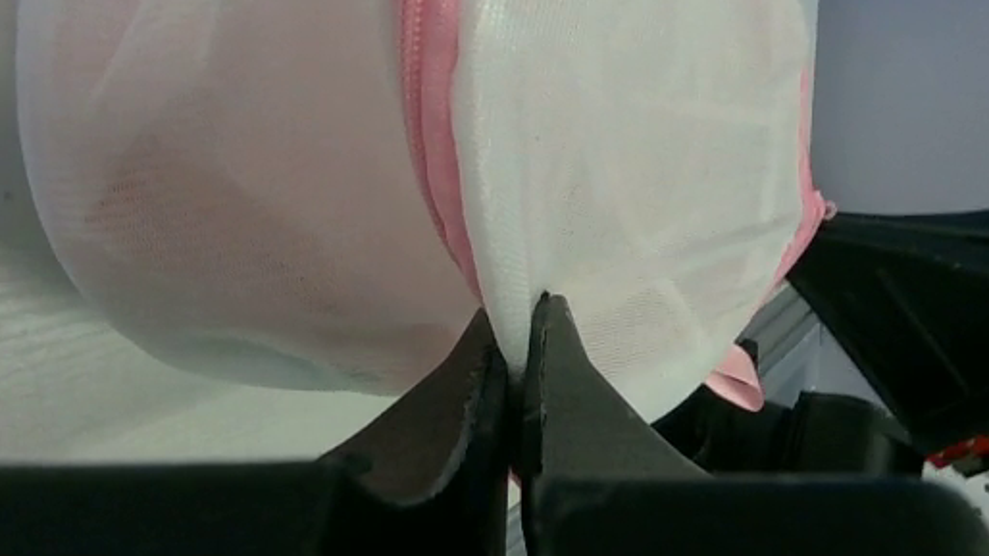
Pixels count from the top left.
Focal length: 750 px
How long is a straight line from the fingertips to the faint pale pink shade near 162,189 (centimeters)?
Looks like 7.4 centimeters.
